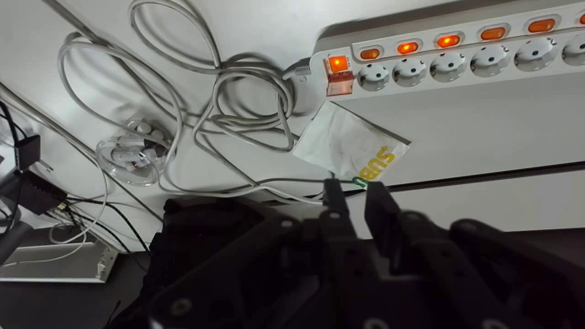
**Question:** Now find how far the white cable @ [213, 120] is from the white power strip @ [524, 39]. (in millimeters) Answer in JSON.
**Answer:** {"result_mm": 430}

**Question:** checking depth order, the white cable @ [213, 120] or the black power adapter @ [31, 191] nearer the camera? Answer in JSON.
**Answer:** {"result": "white cable"}

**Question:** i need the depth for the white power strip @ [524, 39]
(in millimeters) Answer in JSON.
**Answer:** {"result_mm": 344}

